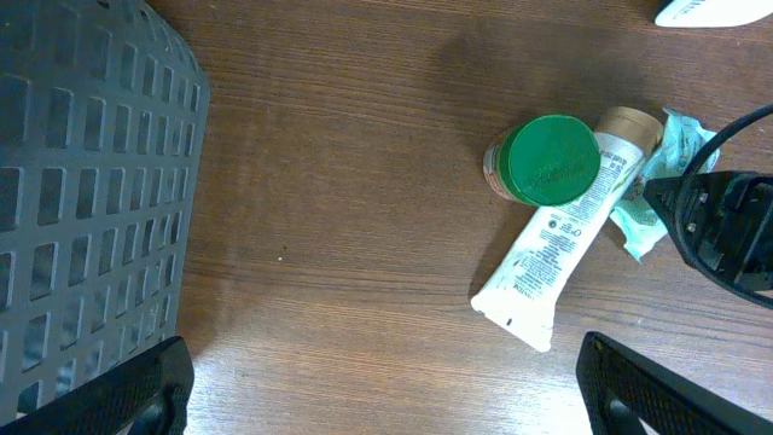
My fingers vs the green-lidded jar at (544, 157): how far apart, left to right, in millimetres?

110 right

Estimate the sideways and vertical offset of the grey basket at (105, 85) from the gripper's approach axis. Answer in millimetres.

147 left and 46 up

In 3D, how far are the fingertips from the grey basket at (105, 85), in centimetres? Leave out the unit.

20.9

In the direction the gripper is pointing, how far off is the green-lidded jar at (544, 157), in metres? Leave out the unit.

0.197

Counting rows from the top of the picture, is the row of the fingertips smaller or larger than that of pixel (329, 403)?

smaller

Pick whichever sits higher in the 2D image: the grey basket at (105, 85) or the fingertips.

the grey basket at (105, 85)

